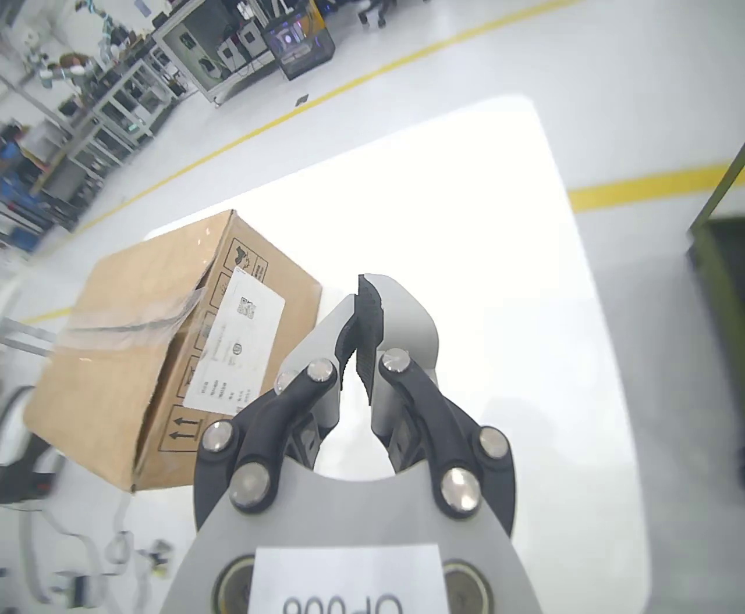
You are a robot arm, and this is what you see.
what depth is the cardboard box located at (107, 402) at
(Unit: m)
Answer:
0.22
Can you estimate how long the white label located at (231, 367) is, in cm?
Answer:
12
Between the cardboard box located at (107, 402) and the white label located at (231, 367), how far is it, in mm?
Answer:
102
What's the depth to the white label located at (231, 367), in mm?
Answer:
249
